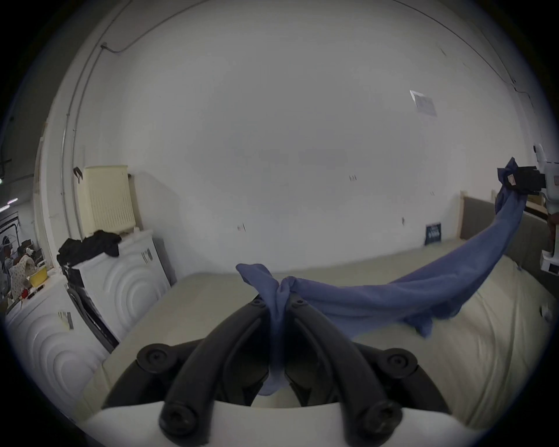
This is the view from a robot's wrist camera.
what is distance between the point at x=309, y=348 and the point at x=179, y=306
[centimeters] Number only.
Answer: 85.2
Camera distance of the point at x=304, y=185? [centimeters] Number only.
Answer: 81.8
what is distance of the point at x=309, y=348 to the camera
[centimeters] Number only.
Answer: 6.3
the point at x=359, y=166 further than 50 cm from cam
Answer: Yes.
